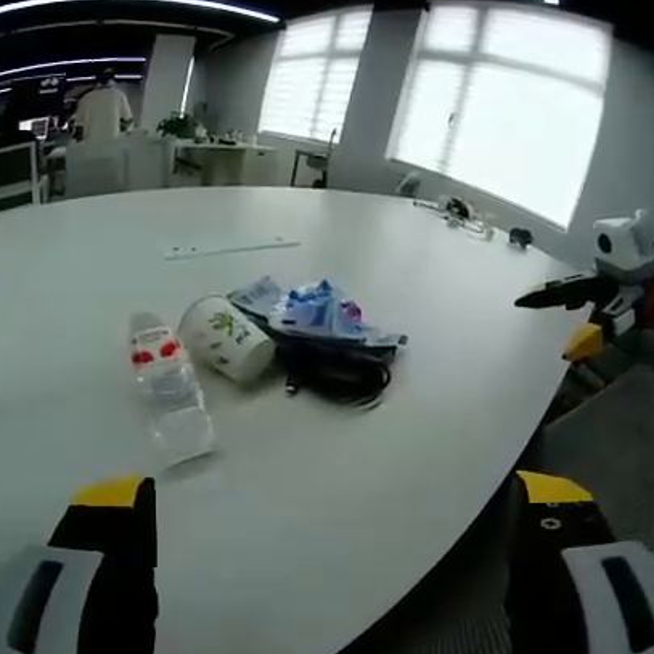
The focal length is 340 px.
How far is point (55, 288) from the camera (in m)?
0.383
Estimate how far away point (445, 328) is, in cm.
53.1
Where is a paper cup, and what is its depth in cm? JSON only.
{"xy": [220, 336], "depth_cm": 30.5}
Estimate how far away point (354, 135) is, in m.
3.023
